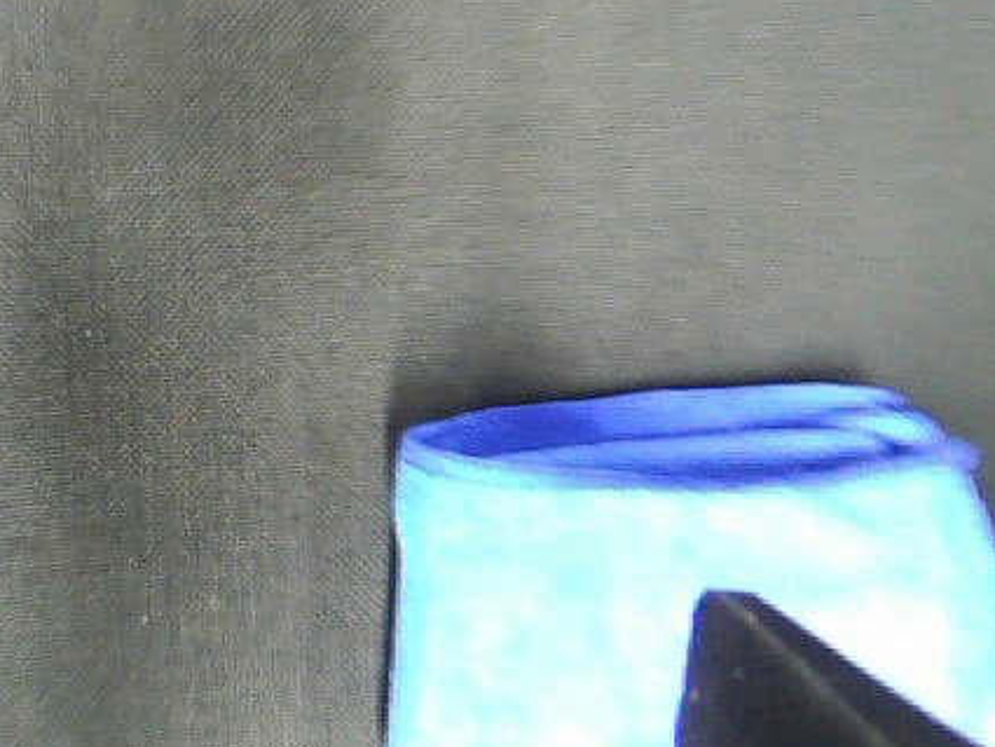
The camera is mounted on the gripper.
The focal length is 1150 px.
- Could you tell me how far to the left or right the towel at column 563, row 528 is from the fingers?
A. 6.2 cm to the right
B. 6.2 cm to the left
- A. 6.2 cm to the right
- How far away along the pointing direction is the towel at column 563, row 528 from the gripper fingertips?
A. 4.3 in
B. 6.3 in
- B. 6.3 in
